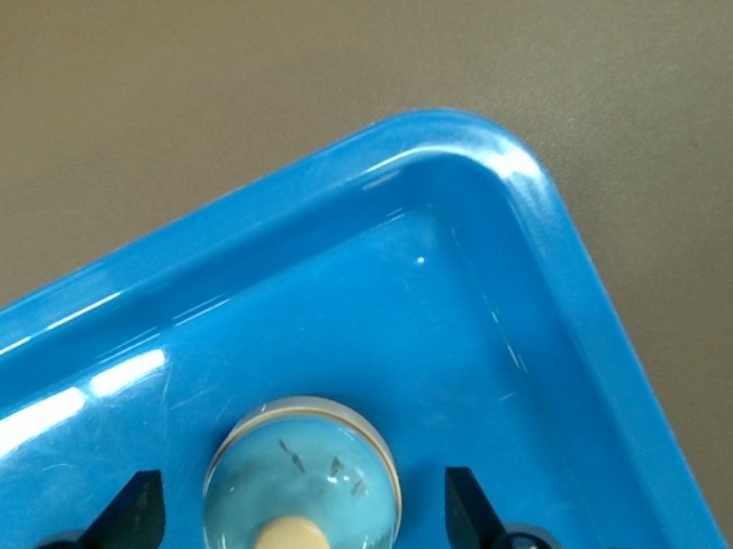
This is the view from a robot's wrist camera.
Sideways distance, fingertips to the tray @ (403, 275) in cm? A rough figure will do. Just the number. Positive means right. 3
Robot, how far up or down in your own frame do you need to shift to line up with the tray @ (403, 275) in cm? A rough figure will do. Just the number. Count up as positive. 7
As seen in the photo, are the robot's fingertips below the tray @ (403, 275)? yes
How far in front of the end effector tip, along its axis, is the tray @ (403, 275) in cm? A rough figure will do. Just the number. 1
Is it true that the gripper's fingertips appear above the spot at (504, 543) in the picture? yes
